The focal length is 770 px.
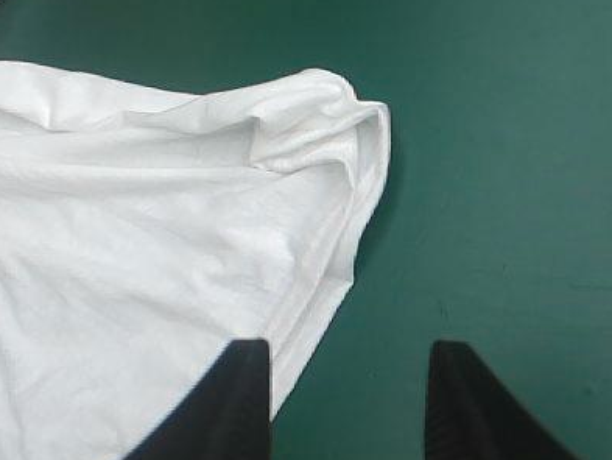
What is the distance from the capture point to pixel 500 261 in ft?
1.240

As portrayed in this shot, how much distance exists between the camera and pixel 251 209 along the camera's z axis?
42.4 cm

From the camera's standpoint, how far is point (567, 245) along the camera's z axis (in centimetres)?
37.0

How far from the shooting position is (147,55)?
470mm

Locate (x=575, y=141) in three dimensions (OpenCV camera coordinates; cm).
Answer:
(13.5, -4.4, 37.9)

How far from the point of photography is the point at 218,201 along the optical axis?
43.3 centimetres

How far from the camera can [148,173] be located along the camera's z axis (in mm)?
444

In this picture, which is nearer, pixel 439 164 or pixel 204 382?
pixel 204 382

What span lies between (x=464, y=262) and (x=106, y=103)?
0.779ft

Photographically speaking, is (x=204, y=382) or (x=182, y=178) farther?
(x=182, y=178)

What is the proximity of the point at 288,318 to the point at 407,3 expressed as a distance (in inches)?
7.32

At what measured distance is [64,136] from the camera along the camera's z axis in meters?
0.471

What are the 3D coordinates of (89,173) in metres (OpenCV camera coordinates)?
(-0.126, -0.033, 0.455)

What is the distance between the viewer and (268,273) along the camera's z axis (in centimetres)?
41.1

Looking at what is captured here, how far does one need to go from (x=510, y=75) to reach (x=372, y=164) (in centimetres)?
8.6

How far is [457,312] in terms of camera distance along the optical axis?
379mm

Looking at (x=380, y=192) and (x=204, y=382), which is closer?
(x=204, y=382)

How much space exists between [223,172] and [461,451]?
1.138 ft

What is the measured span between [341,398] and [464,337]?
0.224 feet

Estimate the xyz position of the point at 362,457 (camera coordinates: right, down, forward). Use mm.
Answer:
(27, 110, 378)

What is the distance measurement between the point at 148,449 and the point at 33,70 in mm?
451
